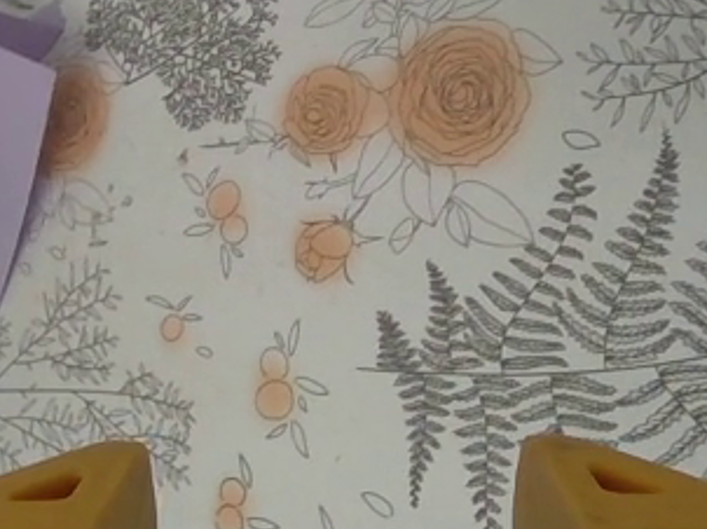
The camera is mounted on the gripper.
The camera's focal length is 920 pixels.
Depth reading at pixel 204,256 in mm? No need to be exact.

Relative to the camera, pixel 204,256 sits at a depth of 281 mm.

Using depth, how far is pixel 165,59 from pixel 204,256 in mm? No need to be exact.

The straight-line distance between pixel 165,59 and pixel 204,256 is 68 mm.

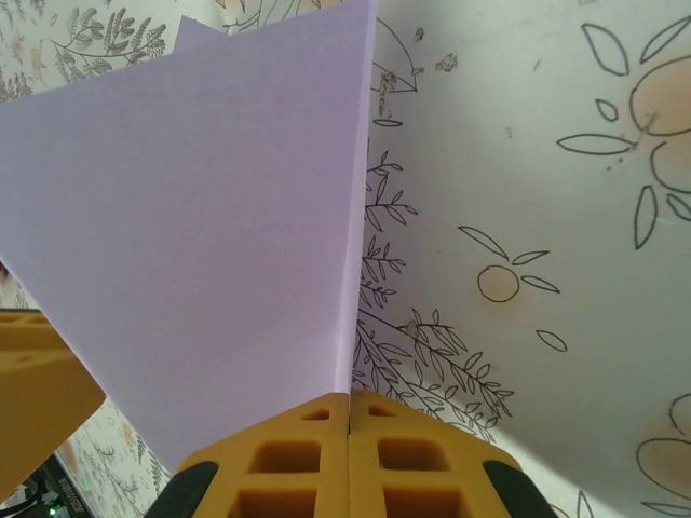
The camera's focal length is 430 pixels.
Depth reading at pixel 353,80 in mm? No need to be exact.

Relative to the camera, pixel 353,80 sits at a depth of 97 mm.

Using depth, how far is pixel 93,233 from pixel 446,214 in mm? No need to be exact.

The straight-line distance between pixel 93,233 and pixel 446,214 is 87 mm.

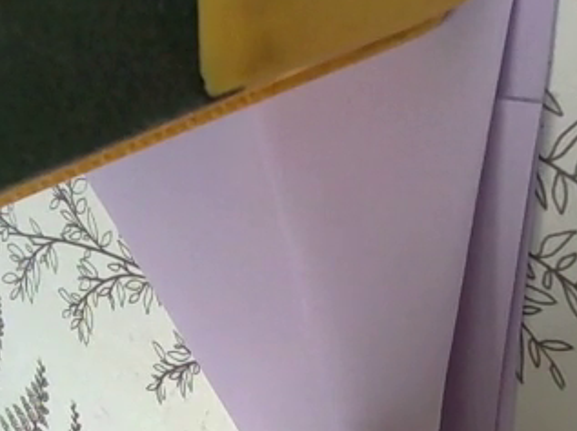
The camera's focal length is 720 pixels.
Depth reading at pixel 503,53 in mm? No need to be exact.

Relative to the camera, pixel 503,53 sits at a depth of 75 mm.

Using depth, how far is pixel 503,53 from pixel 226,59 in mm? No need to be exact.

The straight-line distance between pixel 503,53 and pixel 226,59 is 40 mm.

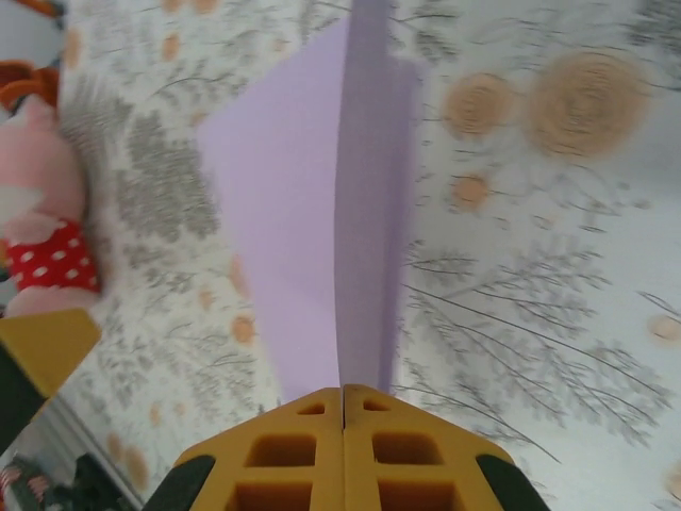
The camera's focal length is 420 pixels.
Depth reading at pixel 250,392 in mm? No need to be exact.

Relative to the camera, pixel 250,392 sits at a depth of 284 mm.

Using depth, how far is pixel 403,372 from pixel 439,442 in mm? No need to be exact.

The straight-line distance between pixel 403,372 and pixel 439,442 is 150 mm.

